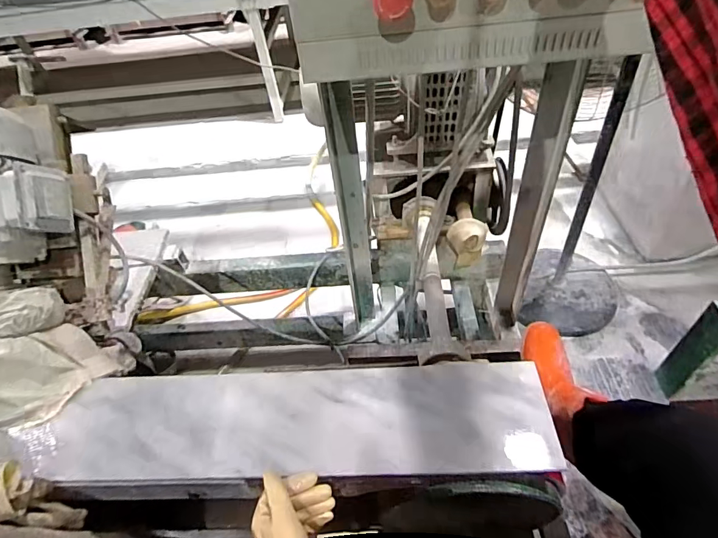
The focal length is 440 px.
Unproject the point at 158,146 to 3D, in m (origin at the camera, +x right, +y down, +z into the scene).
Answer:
(-0.982, -0.599, 2.158)

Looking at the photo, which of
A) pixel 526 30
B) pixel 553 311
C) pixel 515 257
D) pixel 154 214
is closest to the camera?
pixel 526 30

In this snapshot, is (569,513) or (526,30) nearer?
(526,30)

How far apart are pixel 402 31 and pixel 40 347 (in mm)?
631

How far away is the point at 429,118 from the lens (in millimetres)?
942

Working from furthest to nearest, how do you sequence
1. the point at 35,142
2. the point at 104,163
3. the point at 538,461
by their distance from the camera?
the point at 104,163, the point at 35,142, the point at 538,461

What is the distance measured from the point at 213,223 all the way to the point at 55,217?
50.70 inches

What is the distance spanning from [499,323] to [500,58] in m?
0.74

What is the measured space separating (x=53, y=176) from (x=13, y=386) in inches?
11.92

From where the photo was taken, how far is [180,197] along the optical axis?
204.0 centimetres

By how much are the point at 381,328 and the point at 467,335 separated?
0.700 ft

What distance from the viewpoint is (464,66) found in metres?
0.49

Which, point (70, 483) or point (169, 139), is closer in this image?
point (70, 483)

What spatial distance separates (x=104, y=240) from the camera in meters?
0.78

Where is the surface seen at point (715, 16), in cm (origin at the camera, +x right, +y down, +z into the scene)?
(16.1, -11.4, 19.9)

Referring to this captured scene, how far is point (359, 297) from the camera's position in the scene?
3.517 feet

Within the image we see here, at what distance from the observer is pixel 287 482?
0.53m

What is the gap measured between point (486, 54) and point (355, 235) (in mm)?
487

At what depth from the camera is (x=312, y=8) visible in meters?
0.45

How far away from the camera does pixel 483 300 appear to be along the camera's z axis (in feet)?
4.07

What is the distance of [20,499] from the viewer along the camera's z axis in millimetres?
508

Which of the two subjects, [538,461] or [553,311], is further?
[553,311]

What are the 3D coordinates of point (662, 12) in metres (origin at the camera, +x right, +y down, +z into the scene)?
(0.158, -0.134, 0.231)
